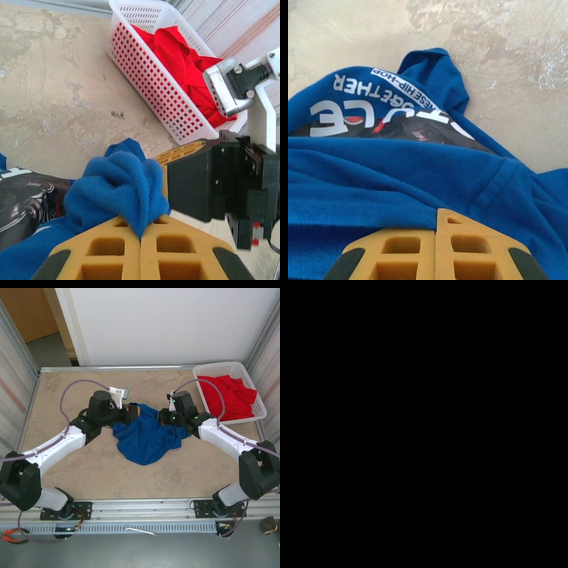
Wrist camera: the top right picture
Operator: Compute the depth difference, the point at (300, 51) minus the point at (496, 71).
Options: 103 millimeters | 219 millimeters
Robot: 219 millimeters
Operator: Which is the more faraway one, the printed graphic located at (366, 110) or the point at (432, 22)?
Options: the printed graphic located at (366, 110) | the point at (432, 22)
Robot: the point at (432, 22)
Operator: Now determine: the point at (533, 109) or the point at (340, 219), which is farther from the camera?
Options: the point at (340, 219) | the point at (533, 109)
Robot: the point at (533, 109)
Operator: Tell me how far into the scene the point at (449, 143) sits, measured from the camera.
Options: 340 millimeters | 193 millimeters
Robot: 193 millimeters
Operator: How far away from the viewer does the point at (384, 71) sit?
Options: 747 millimeters | 217 millimeters | 403 millimeters
Robot: 217 millimeters
